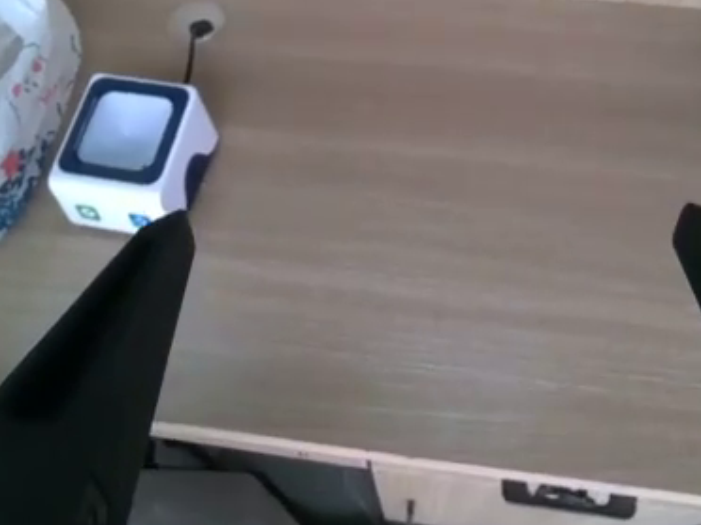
Guess how far the scanner located at x=130, y=149 is from the lens. [cm]
48.0
Can you tell how far pixel x=338, y=367 is from the camera in cm?
44.2
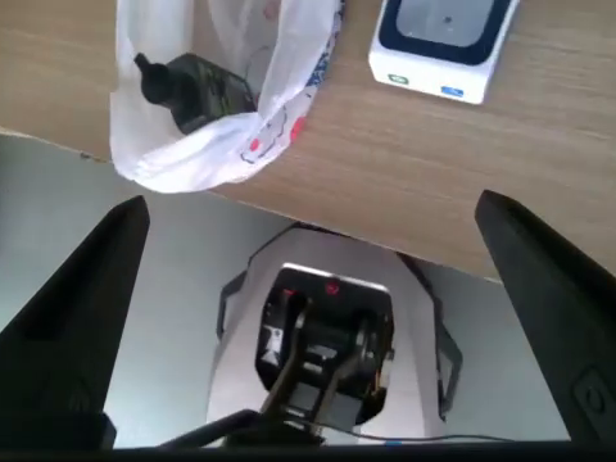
Guess how far pixel x=422, y=415 is from the lens. [cm]
86.8
Can you tell how far pixel x=560, y=167 is from the camera in cm?
34.6
